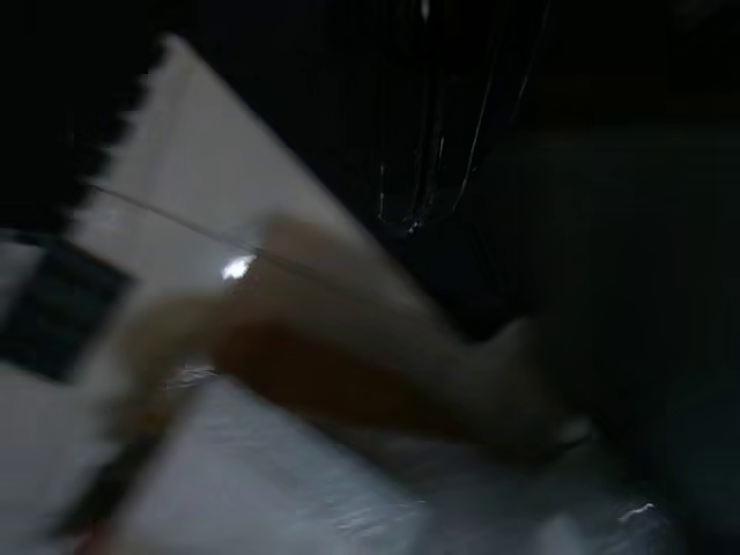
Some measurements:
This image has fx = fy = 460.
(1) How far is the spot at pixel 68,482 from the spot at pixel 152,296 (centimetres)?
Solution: I get 36.8 cm.
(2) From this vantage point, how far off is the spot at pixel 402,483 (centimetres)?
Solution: Close to 44.0 cm.
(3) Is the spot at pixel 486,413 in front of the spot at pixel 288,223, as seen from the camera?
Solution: no
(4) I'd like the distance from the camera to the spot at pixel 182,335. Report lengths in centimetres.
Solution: 74.6 cm from the camera.
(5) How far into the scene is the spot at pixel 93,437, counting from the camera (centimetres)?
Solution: Maybe 76.6 cm.
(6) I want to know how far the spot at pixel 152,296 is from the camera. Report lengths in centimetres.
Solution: Roughly 71.4 cm.
